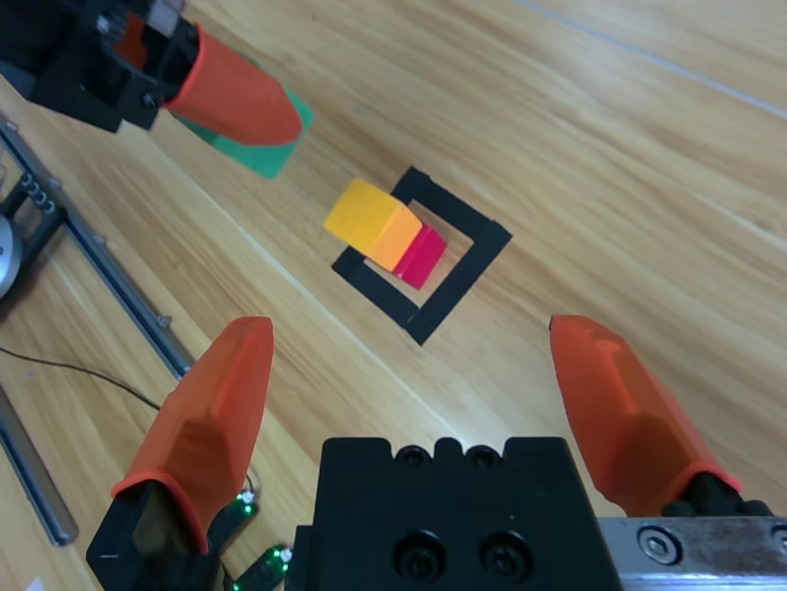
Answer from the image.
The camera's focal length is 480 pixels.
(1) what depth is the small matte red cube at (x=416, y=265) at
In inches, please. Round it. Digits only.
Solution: 13
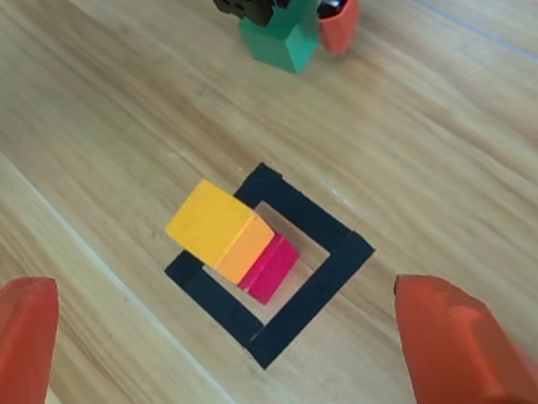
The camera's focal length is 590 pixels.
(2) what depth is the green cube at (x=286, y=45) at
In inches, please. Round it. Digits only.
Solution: 15
